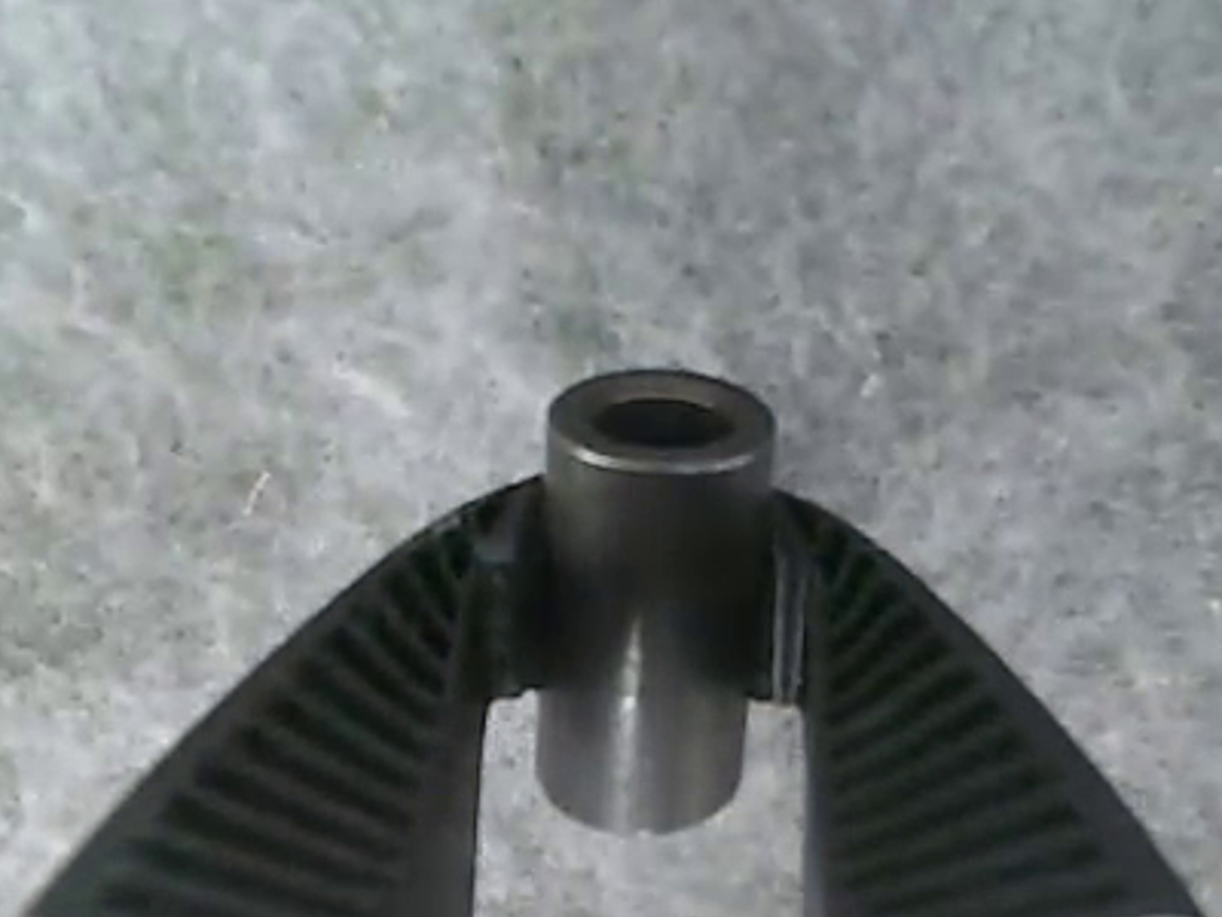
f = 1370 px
How broad is the dark sleeve? In inches, please. Format: JSON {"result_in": 0.8}
